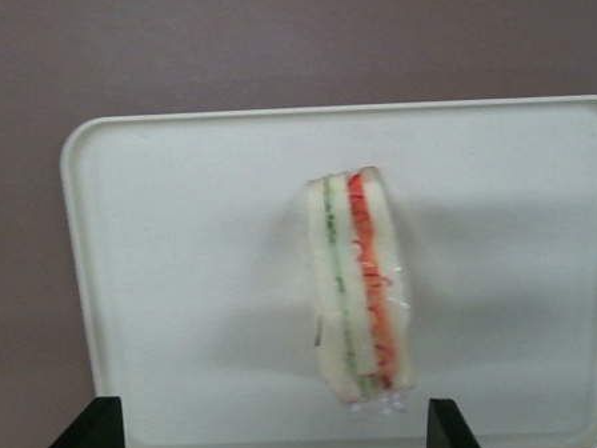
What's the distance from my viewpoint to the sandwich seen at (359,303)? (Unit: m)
~0.301 meters.
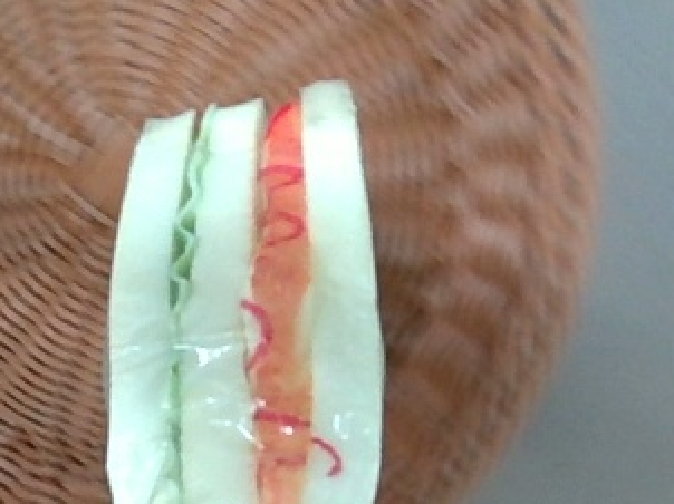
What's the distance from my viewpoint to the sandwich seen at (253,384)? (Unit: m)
~0.155 meters.
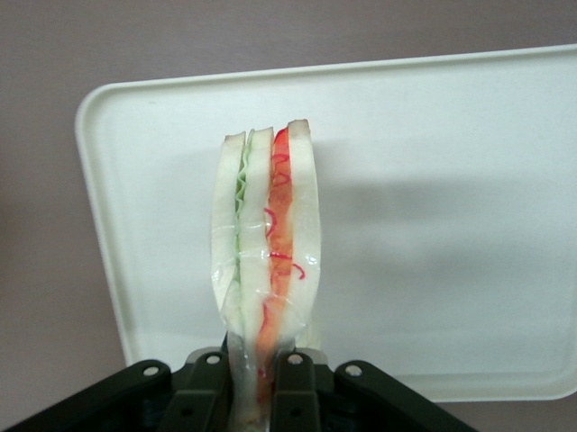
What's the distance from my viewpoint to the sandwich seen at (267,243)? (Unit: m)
~0.138 meters.
